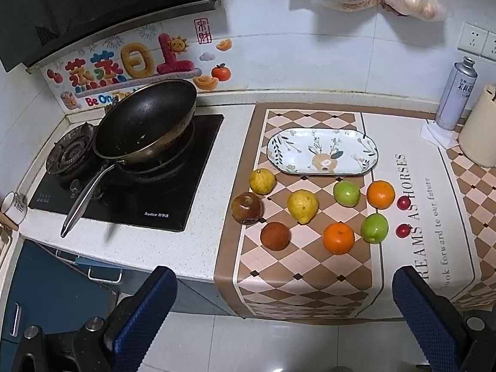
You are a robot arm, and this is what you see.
Prompt: If you spun the picture half a turn, which of the brown round fruit located at (275, 235) or the metal canister would sit higher in the frame?
Response: the brown round fruit

Prompt: Is the black wok closer to the image's right edge than to its left edge?
Response: no

Prompt: In the camera image, is it false that the metal canister isn't on the black wok's left?
Response: no

Prompt: Is the brown round fruit located at (275, 235)'s center x pixel coordinate greater than the metal canister's?
Response: no

